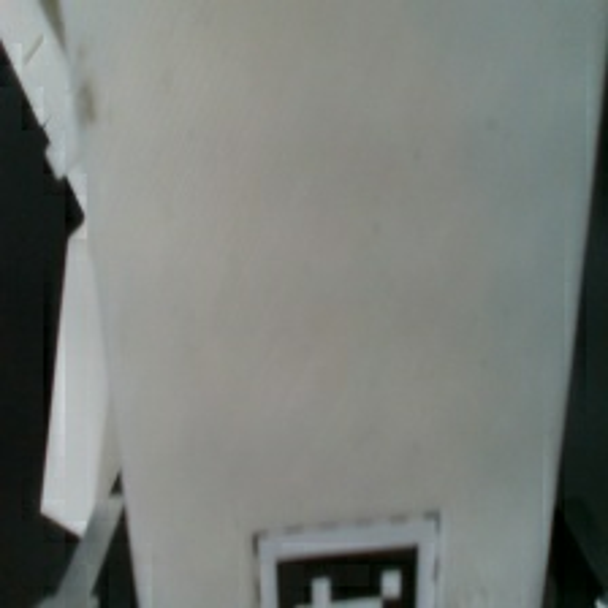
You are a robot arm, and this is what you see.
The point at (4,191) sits 0.210 meters from the camera.
